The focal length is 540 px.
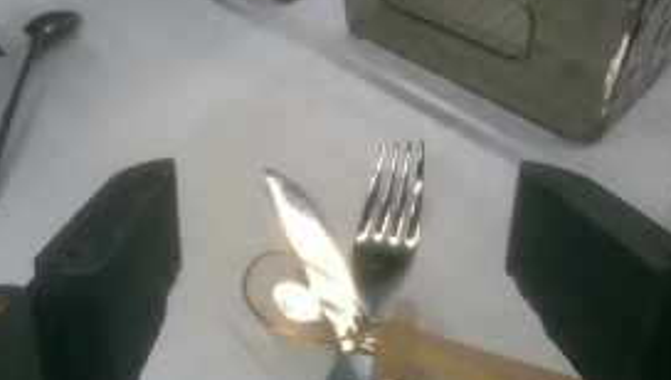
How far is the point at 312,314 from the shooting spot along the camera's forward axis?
0.203 meters

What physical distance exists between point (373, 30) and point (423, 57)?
0.035 m

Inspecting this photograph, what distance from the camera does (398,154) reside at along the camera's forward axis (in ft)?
0.803

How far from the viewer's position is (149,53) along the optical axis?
326 millimetres

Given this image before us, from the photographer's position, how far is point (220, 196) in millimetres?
245

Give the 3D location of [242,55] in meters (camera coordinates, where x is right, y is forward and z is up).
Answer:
(-0.055, 0.311, 0.080)

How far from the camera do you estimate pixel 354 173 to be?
0.802 ft

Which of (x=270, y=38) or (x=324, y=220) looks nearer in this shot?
(x=324, y=220)

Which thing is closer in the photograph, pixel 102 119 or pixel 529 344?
pixel 529 344

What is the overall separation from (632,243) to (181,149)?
0.746 ft

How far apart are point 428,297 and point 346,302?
0.030m

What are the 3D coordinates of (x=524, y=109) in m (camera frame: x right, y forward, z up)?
(0.084, 0.247, 0.036)

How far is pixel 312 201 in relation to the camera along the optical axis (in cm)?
23.8

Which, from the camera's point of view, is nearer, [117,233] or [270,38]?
[117,233]

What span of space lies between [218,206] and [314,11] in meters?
0.155

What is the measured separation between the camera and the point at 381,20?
28.1 cm

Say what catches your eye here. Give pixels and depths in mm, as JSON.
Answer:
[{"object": "steel knife", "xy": [309, 252], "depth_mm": 219}, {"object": "steel fork", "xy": [391, 220], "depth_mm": 224}]

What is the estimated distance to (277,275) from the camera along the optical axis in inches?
8.48
